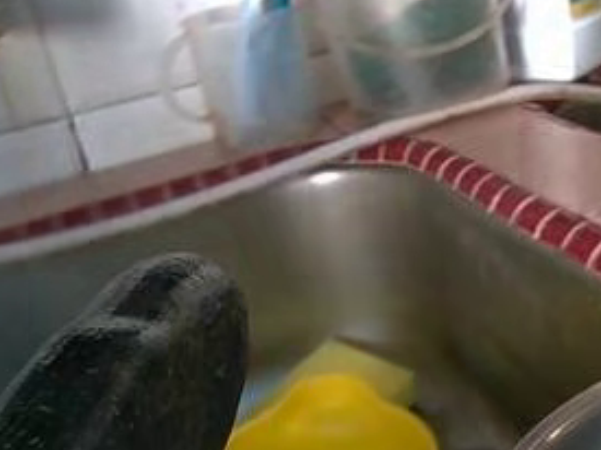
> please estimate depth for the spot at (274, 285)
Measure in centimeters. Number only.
52.4
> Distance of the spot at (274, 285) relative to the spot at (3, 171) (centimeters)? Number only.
17.6
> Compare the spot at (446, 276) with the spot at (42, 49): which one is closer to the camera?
spot at (446, 276)
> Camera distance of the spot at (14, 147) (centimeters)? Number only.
55.6
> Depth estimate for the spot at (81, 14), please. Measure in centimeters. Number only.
54.7
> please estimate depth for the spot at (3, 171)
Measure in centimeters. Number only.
55.8
